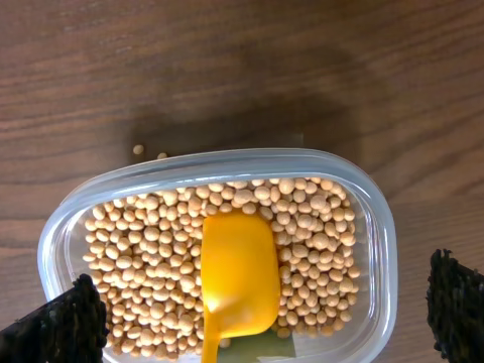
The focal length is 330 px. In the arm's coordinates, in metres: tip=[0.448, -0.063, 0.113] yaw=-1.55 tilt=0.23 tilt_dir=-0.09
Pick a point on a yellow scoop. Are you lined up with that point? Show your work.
Yellow scoop: pixel (241, 288)
Spot straight below the gripper: (250, 224)
Gap right in the picture ≈ -0.005 m
Gap up in the picture ≈ -0.029 m
Picture right, in the arm's axes = (cos(yaw), sin(yaw)) = (cos(-1.55), sin(-1.55)) = (0.021, -1.000)
Picture up, in the arm's axes = (-sin(yaw), cos(yaw)) = (1.000, 0.021)
Move = gap right · picture right + gap up · picture up = -0.005 · (0.021, -1.000) + (-0.029) · (1.000, 0.021) = (-0.029, 0.004) m
New position = tip + move = (0.448, -0.063) + (-0.029, 0.004) = (0.419, -0.059) m
Length of the move = √((-0.029)² + 0.004²) = 0.029 m
Lined up (within 0.02 m)? 0.029 ≥ 0.02, so no
